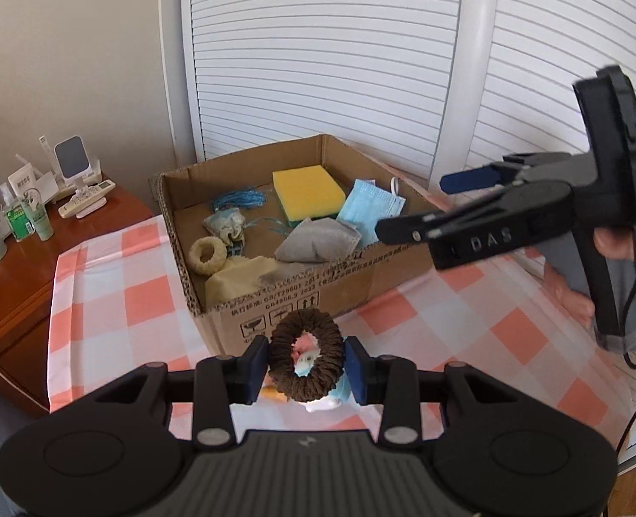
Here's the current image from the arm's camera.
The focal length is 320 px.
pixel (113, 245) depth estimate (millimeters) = 358
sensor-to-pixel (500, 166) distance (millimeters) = 213
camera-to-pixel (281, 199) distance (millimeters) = 361
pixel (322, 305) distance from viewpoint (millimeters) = 267
